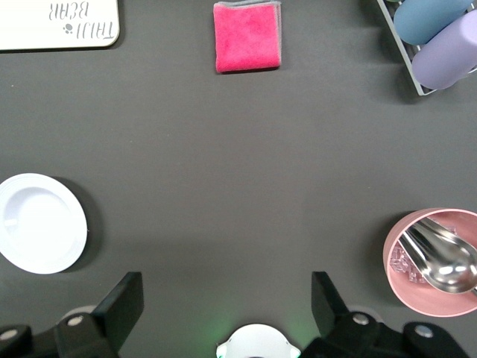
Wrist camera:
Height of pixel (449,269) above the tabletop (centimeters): 7.5
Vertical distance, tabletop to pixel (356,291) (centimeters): 0.0
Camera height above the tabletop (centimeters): 57.3
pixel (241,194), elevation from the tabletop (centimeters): 0.0
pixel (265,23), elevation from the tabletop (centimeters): 1.9
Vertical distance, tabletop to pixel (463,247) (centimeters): 6.9
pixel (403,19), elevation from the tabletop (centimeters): 7.6
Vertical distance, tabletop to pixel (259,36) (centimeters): 2.0
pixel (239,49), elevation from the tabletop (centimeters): 2.1
